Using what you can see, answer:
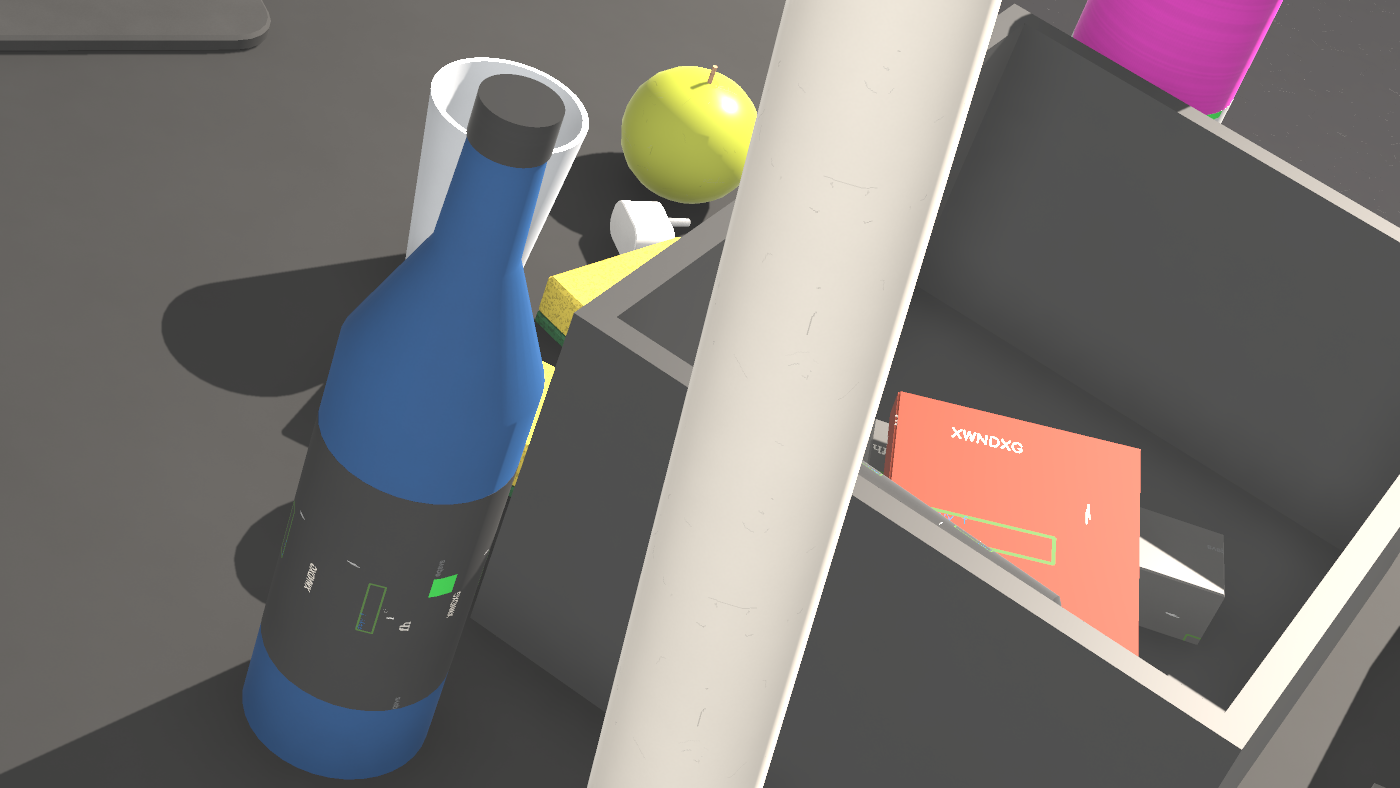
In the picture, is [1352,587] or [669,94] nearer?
[1352,587]

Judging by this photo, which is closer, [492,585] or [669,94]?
[492,585]

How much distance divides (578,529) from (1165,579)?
12.23 inches

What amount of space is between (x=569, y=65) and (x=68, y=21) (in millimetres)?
281

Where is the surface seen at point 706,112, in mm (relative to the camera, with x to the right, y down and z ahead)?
(3, -145, 1369)

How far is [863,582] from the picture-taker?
1.01 metres

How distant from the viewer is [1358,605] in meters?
1.23

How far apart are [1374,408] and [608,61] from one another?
1.552ft

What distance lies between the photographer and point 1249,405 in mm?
1338

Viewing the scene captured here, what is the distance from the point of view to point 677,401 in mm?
1017

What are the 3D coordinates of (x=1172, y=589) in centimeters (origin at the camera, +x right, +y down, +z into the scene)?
(22.0, 9.1, 123.5)

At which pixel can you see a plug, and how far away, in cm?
(641, 225), 134.6 cm

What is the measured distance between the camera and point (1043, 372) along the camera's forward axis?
1387 millimetres

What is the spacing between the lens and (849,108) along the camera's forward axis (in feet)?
2.09

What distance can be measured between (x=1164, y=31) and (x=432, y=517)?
52.0 cm

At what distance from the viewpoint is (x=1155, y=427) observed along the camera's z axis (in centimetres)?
137.3

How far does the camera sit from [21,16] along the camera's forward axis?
1.35 m
